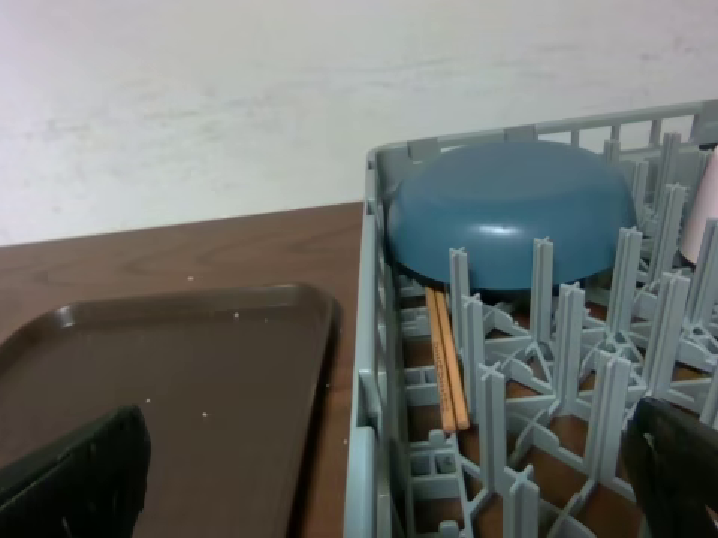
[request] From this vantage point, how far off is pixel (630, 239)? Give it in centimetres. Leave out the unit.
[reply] 28.4
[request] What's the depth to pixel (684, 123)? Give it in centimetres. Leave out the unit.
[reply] 45.3
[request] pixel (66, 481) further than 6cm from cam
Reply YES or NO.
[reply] YES
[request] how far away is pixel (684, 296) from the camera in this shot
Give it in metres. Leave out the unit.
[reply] 0.240
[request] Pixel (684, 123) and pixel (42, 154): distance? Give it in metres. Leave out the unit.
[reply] 0.723
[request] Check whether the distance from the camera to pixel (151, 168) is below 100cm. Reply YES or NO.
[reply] YES
